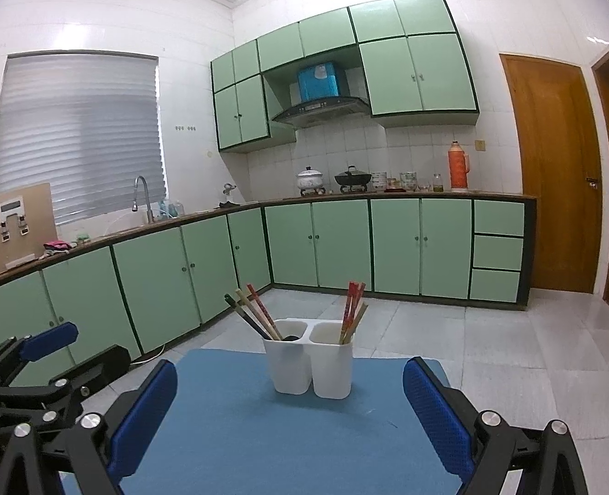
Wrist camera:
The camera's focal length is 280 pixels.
Q1. The surface at (x=364, y=133) or the surface at (x=131, y=243): which one is nearer the camera?
A1. The surface at (x=131, y=243).

Q2. Which of the surface at (x=128, y=494) or the surface at (x=442, y=200) is the shorter distance from the camera?
A2. Pretty sure it's the surface at (x=128, y=494).

Q3. What's the distance from my viewpoint to the surface at (x=302, y=252)? A rough figure will do.
A3. Roughly 8 feet.

Q4. depth of the surface at (x=284, y=181)
A rough figure will do.
A4. That's 9 feet.

Q5. Would you say the surface at (x=250, y=386) lies more than 0.9 feet from where the camera is? True or false?
A5. True.

